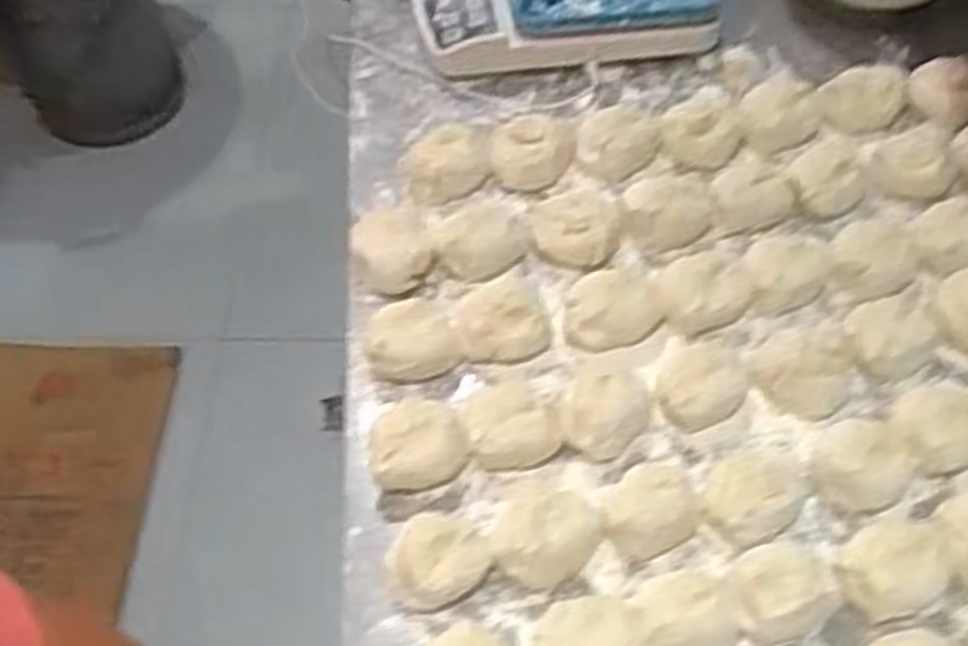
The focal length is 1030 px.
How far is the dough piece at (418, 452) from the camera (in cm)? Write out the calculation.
Edges: (368, 448), (467, 448)
True size ≈ 5.6 cm
Size in pixels = 467 − 368 = 99 px
Distance = focal length × true size ÷ size in pixels = 1030 × 5.6 ÷ 99 = 58.3 cm
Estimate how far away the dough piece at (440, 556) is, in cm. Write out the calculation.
Edges: (386, 562), (493, 562)
True size ≈ 5.7 cm
Size in pixels = 493 − 386 = 107 px
Distance = focal length × true size ÷ size in pixels = 1030 × 5.7 ÷ 107 = 54.9 cm
